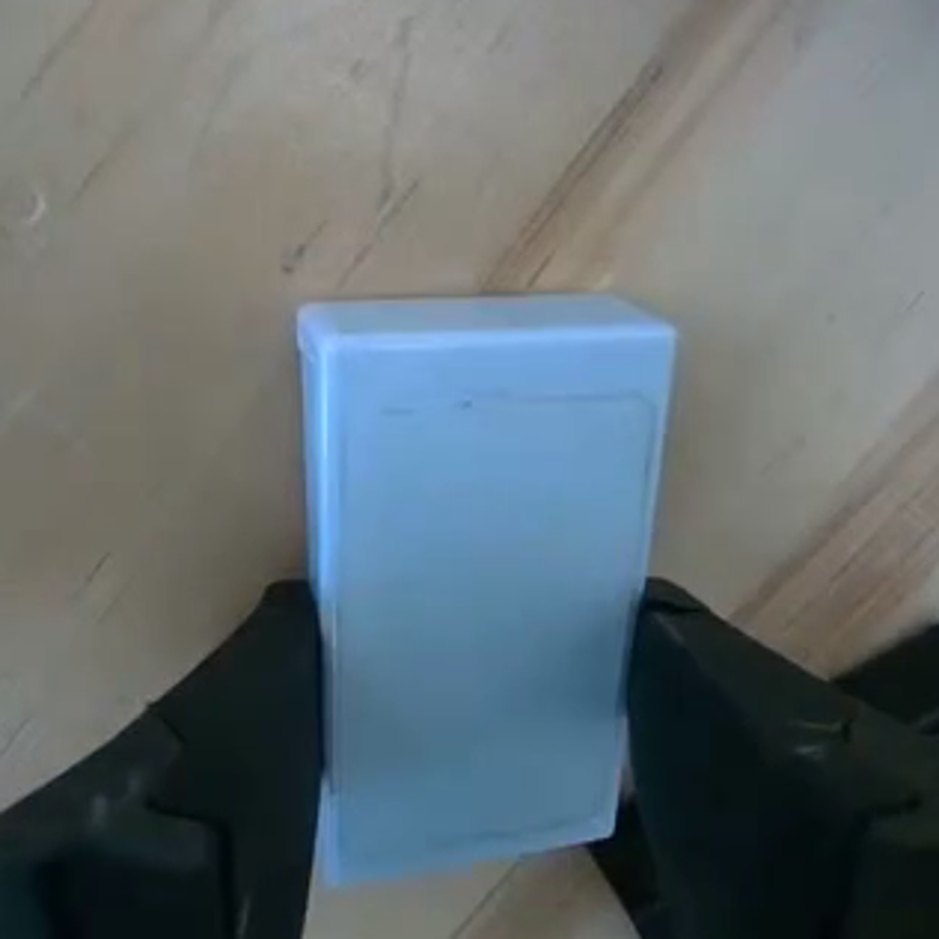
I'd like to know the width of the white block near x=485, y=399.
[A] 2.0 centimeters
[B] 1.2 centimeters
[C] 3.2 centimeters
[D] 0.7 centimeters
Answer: C
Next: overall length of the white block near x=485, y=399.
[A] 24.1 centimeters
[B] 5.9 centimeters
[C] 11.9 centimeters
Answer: B
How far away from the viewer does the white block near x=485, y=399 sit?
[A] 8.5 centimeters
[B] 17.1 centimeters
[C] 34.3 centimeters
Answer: A
